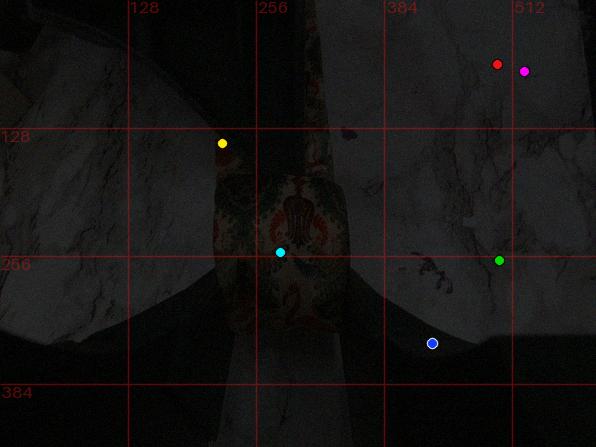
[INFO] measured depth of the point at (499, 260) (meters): 0.175
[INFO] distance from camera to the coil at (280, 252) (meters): 0.113
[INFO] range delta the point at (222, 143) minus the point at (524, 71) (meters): -0.038
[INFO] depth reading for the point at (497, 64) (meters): 0.219
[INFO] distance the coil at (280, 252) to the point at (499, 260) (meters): 0.120
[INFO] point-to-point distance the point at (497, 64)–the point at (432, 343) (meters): 0.213
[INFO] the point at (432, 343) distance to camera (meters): 0.071
